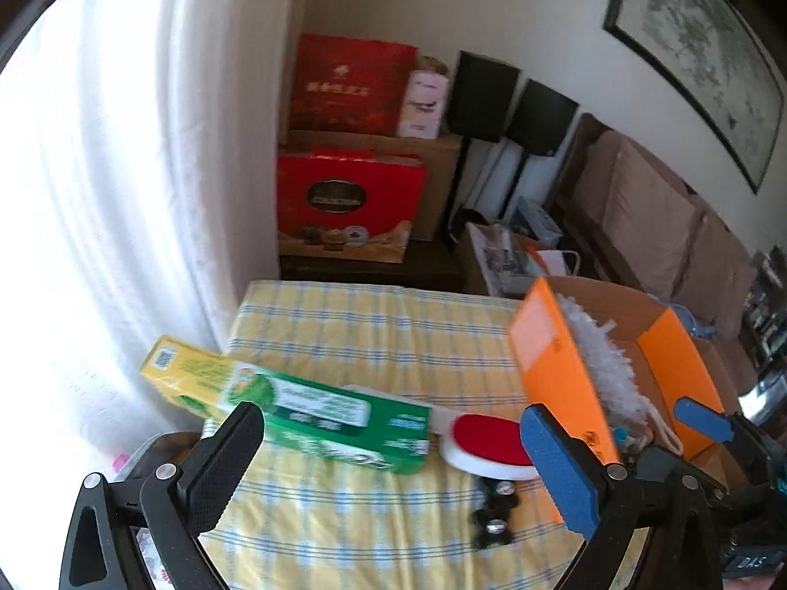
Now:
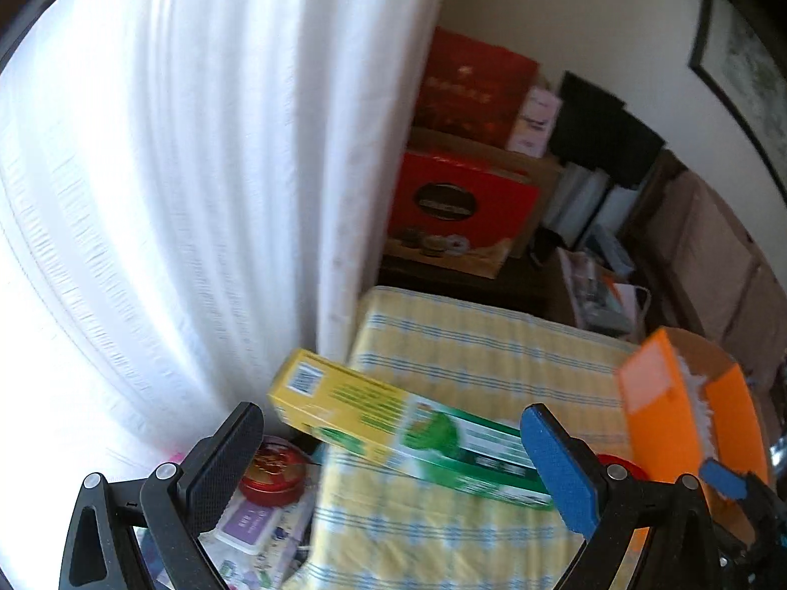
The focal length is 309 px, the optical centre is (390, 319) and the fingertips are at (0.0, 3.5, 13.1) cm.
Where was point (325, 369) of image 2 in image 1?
[179, 348]
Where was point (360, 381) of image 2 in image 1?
[201, 354]
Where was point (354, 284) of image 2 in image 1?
[220, 280]
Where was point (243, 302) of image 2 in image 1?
[142, 310]
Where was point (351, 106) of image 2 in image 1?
[174, 141]
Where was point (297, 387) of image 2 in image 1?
[159, 364]
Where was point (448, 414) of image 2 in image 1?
[269, 376]
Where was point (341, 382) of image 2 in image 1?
[188, 357]
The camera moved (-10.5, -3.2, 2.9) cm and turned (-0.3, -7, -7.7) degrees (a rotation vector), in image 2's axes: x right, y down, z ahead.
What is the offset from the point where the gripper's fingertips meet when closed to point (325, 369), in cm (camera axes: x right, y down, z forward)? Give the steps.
In image 1: (179, 348)
Lens distortion: too large to triangulate
Estimated depth: about 19.8 cm
Right of the camera: about -4.3 cm
Down from the camera: about 3.3 cm
From the fingertips = (right, down, depth) - fingertips = (-4.3, 3.3, 19.8) - (0.0, 3.5, 13.1) = (-4.3, -0.2, 6.7) cm
Between the fingers? no
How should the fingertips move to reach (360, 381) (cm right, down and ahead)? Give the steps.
In image 1: (201, 354)
Lens distortion: too large to triangulate
Estimated depth: about 19.6 cm
Right of the camera = (x - centre x) * depth / focal length = (360 - 390) * 19.6 / 309 = -1.9 cm
Down from the camera = (y - centre y) * depth / focal length = (381 - 319) * 19.6 / 309 = 3.9 cm
From the fingertips = (right, down, depth) - fingertips = (-1.9, 3.9, 19.6) - (0.0, 3.5, 13.1) = (-1.9, 0.4, 6.5) cm
Between the fingers? no
